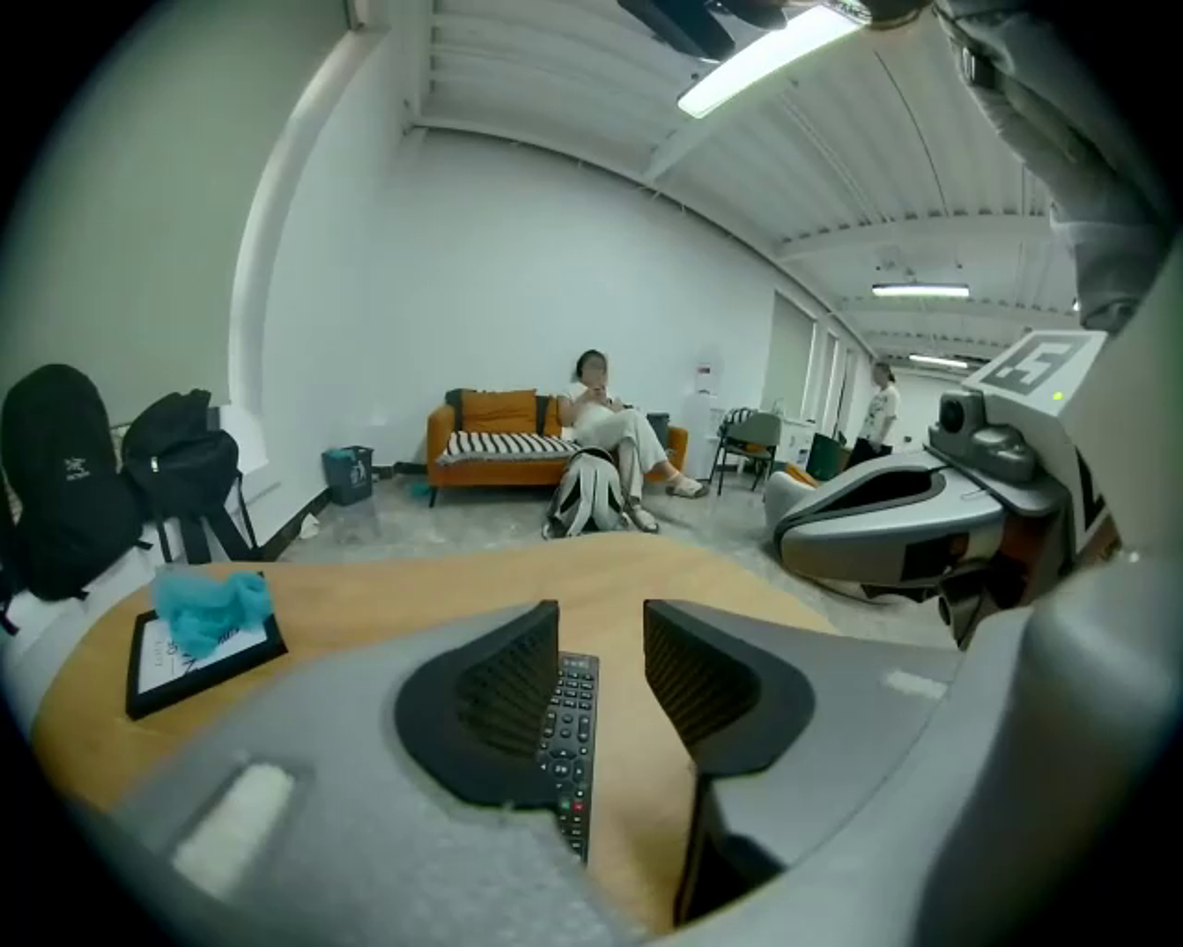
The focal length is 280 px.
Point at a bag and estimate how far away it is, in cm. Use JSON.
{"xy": [588, 498], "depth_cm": 133.0}
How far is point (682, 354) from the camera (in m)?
2.516
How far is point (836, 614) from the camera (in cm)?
86.2
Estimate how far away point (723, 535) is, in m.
1.586
